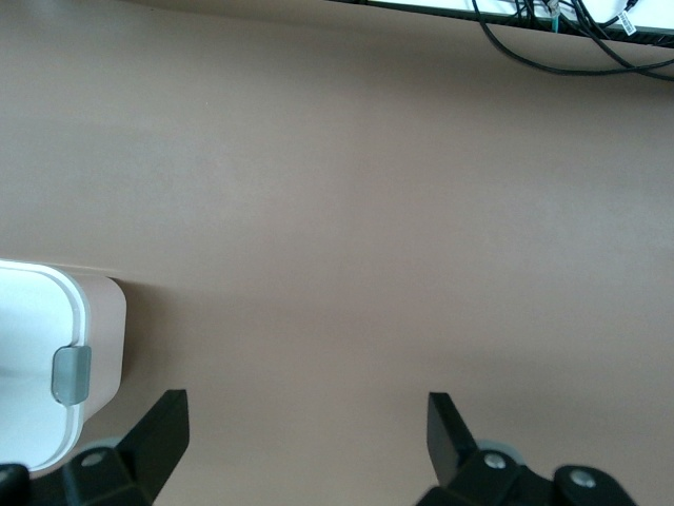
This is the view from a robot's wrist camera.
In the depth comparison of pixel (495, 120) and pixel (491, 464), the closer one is pixel (491, 464).
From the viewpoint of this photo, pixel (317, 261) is 0.600 m away.
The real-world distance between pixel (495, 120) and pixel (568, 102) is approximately 0.110 m.
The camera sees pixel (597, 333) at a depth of 0.597 m.
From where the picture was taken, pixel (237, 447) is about 0.609 m away.
